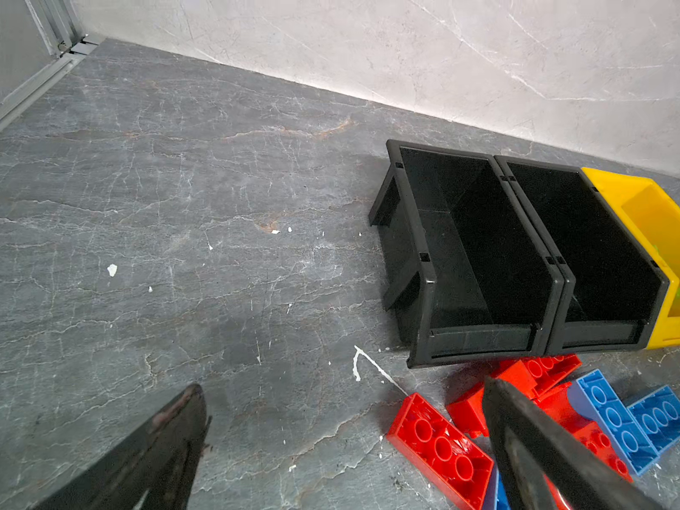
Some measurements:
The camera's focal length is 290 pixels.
> Find how much deeper the spot at pixel (226, 180) is than the red brick at (440, 445) in this image. Answer in centimetres. Format: JSON
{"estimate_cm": 10.3}
> Is the distance from the camera to the spot at pixel (425, 381) greater than the distance to the spot at pixel (437, 123)? Format: JSON
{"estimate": false}
> What's the range from the camera to the spot at pixel (372, 168)? Answer in centimetres. Format: JSON
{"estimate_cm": 36.5}
> Guess how far the spot at pixel (643, 109) is from the lens. Answer in centimetres. Format: JSON
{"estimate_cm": 49.2}
> How far into the scene is the spot at pixel (630, 217), counting from the camera? Answer in centimetres. Format: JSON
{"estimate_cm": 35.9}
> Distance of the spot at pixel (328, 138) from the lens? Answer in centimetres. Format: JSON
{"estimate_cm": 37.7}
> Judging from the image, how far is the spot at pixel (226, 180) from the red brick at (440, 445)? Answer in centimetres. Format: JSON
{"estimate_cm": 29.3}
